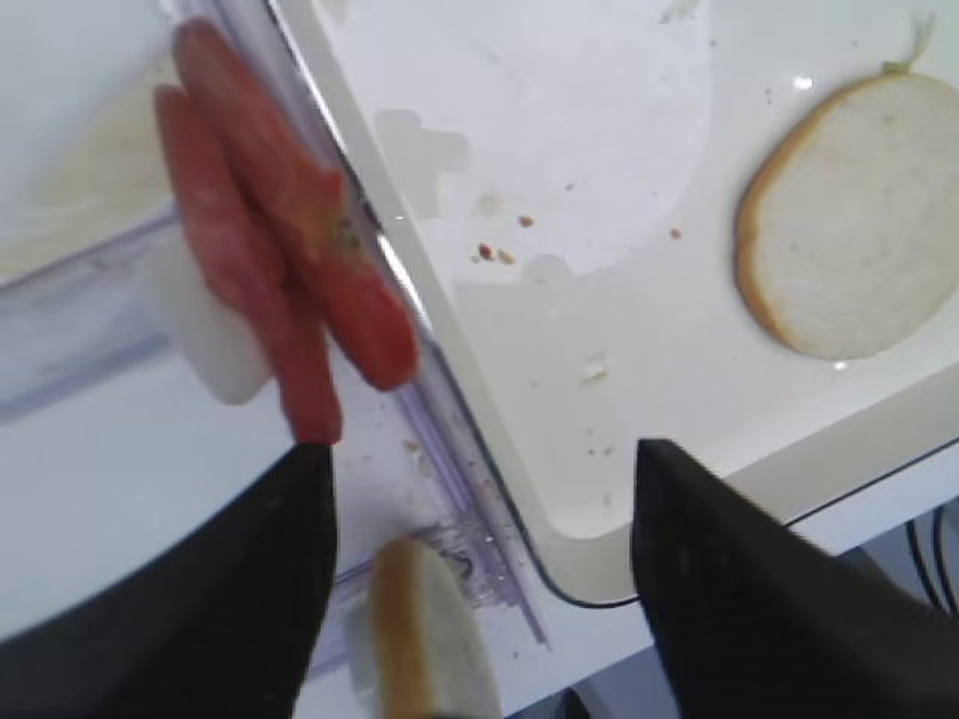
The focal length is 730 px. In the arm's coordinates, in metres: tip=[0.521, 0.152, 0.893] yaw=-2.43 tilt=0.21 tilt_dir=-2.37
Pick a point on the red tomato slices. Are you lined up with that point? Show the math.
Red tomato slices: at (268, 285)
Spot straight below the gripper: (410, 299)
Error right in the picture ≈ -0.036 m
Error up in the picture ≈ 0.020 m
Picture right, in the arm's axes = (cos(yaw), sin(yaw)) = (cos(-2.43), sin(-2.43)) = (-0.757, -0.653)
Picture up, in the arm's axes = (-sin(yaw), cos(yaw)) = (0.653, -0.757)
Move = error right × picture right + error up × picture up = -0.036 × (-0.757, -0.653) + 0.020 × (0.653, -0.757) = (0.040, 0.008) m
Goal = tip + move = (0.521, 0.152) + (0.040, 0.008) = (0.561, 0.160) m
Length of the move = √(0.040² + 0.008²) = 0.041 m
Lined up (within 0.02 m)? 0.041 ≥ 0.02, so no
